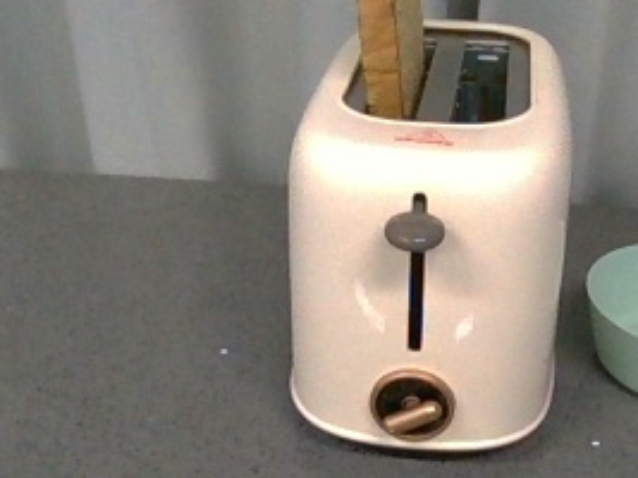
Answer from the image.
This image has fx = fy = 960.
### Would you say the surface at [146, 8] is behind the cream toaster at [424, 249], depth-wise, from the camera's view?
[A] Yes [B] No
A

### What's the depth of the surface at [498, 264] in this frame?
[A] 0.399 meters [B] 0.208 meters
A

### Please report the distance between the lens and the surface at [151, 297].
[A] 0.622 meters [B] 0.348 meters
A

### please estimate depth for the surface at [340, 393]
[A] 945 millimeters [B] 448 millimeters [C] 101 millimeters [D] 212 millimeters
B

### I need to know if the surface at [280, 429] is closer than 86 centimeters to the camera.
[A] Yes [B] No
A

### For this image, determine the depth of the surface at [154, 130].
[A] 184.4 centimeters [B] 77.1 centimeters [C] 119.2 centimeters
B

